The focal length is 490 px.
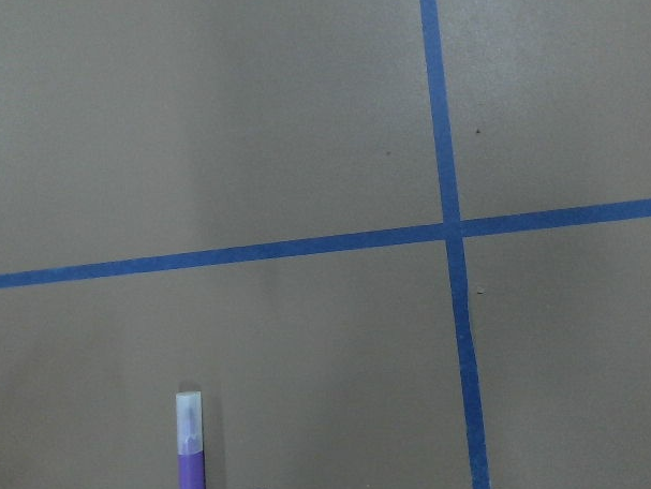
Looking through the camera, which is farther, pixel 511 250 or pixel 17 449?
pixel 17 449

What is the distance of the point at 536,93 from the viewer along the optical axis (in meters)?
0.290

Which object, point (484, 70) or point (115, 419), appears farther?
point (115, 419)

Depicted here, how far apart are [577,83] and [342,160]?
14.5 centimetres

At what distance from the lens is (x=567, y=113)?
28.6 cm

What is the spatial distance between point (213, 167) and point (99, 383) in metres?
0.165

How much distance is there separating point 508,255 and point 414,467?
13.5 centimetres

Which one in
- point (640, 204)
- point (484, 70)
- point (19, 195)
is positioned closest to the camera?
point (640, 204)

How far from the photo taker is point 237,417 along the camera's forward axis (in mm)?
314

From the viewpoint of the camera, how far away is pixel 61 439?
1.109ft

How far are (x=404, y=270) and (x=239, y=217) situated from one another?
112 millimetres

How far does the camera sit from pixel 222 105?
0.332 meters

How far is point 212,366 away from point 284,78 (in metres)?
0.193

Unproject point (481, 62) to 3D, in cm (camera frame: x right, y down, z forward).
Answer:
(9.4, -11.0, 29.9)

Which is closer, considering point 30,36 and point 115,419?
point 115,419

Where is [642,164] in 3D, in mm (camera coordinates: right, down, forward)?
(179, -45, 276)

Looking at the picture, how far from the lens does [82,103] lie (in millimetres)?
355

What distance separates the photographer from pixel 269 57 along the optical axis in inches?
12.90

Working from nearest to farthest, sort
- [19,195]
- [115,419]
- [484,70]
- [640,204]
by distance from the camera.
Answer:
[640,204] < [484,70] < [115,419] < [19,195]

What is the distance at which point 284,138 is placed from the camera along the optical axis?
0.321 metres

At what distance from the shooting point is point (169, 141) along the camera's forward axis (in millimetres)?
338

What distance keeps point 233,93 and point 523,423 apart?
0.272 meters

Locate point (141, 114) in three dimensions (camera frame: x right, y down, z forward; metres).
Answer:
(-0.128, -0.091, 0.345)
